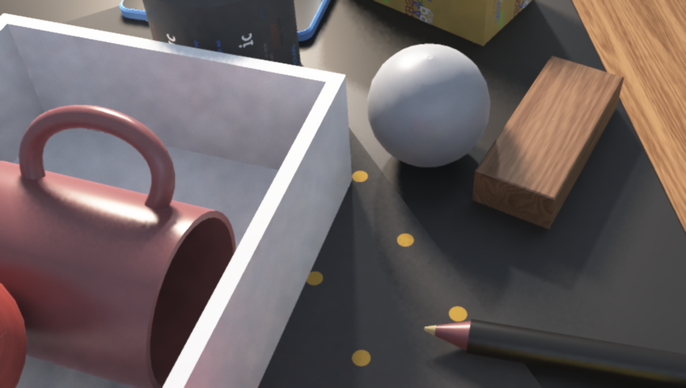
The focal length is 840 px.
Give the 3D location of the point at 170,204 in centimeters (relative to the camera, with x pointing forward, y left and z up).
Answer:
(35.7, 7.4, -0.4)

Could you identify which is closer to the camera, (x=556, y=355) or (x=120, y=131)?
(x=120, y=131)

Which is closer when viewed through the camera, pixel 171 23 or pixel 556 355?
pixel 556 355

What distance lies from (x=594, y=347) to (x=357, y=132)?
19.1 cm

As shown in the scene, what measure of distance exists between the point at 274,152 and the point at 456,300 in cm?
13.0

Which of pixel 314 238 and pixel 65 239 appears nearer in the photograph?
pixel 65 239

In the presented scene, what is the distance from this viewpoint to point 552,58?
492 millimetres

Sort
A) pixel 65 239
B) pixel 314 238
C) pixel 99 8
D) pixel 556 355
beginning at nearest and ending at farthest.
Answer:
pixel 65 239, pixel 556 355, pixel 314 238, pixel 99 8

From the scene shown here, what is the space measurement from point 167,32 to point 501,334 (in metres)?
0.243

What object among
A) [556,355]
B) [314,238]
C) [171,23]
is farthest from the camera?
[171,23]

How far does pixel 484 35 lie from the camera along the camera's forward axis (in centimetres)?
53.4

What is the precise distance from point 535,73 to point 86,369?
1.055ft

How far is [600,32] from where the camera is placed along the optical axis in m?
1.569

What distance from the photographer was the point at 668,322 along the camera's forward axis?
395mm

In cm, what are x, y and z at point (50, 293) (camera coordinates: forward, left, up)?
(33.3, 11.7, -4.0)

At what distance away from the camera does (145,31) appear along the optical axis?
1.875ft

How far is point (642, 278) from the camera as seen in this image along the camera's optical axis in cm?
41.2

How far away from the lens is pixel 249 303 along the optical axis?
0.347m

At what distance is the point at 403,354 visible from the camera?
390 mm

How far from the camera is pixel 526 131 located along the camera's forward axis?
452 millimetres

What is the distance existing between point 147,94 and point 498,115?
20.4 cm

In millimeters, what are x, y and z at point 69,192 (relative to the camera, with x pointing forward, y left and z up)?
(356, 117, 1)

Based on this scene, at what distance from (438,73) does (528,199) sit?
79mm
